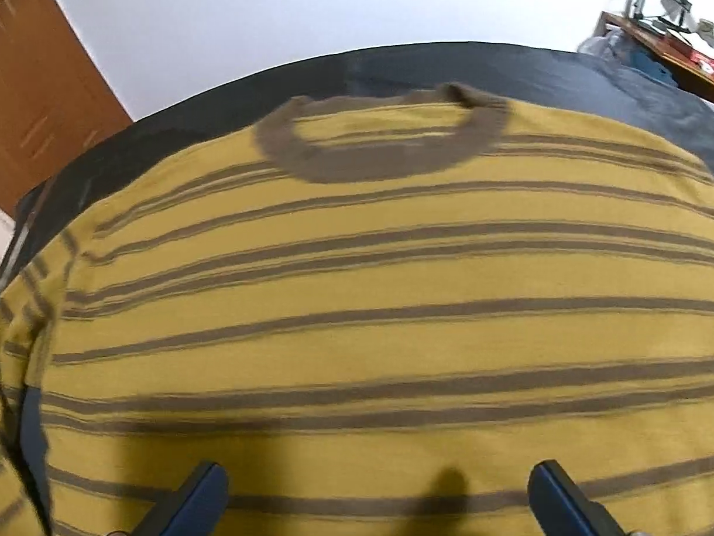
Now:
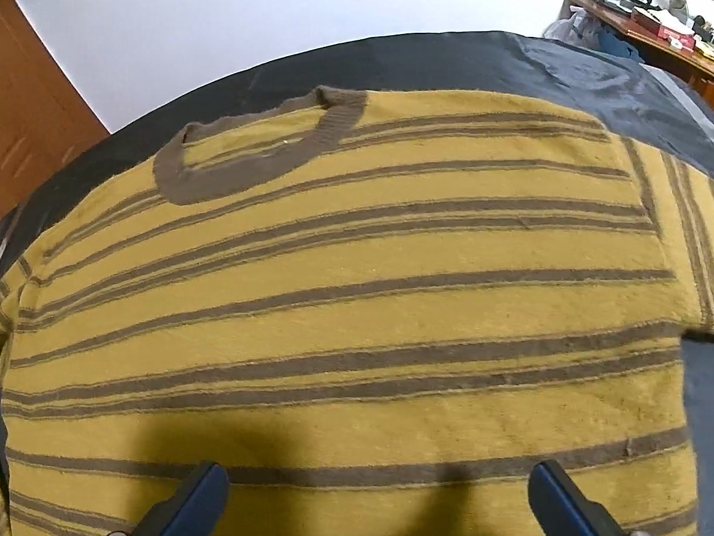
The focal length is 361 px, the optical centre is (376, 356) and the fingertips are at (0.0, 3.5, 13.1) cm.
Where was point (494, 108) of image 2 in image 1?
[625, 139]
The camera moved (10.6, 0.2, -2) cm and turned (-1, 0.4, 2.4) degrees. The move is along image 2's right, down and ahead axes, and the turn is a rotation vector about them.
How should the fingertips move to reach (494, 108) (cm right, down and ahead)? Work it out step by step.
Same point in image 1: (625, 139)
Lens distortion: too large to triangulate
Depth ≈ 22.3 cm
Right of the camera ≈ 9.3 cm
Down from the camera ≈ -19.5 cm
Offset = (right, down, depth) - fingertips = (9.3, -19.5, 22.3) - (0.0, 3.5, 13.1) = (9.3, -23.0, 9.2) cm
Between the fingers? no
